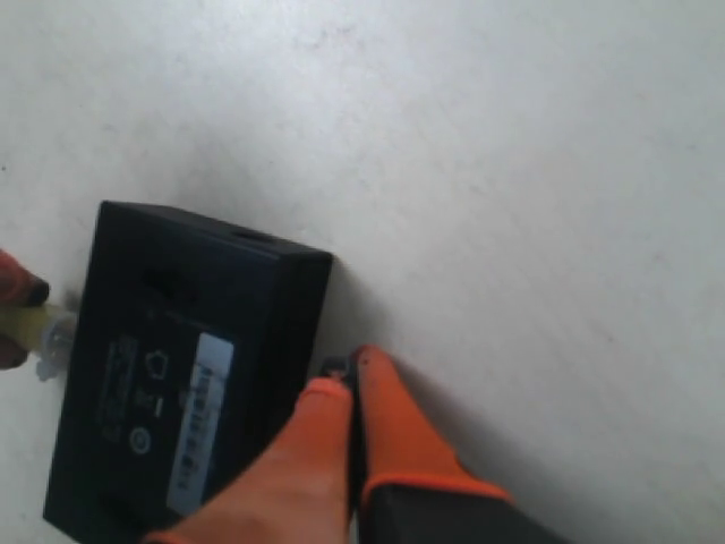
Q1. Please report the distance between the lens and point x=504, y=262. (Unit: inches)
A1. about 4.5 in

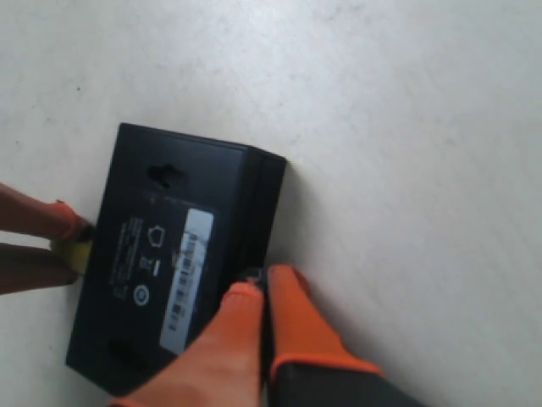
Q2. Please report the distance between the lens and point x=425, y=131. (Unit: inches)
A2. about 4.3 in

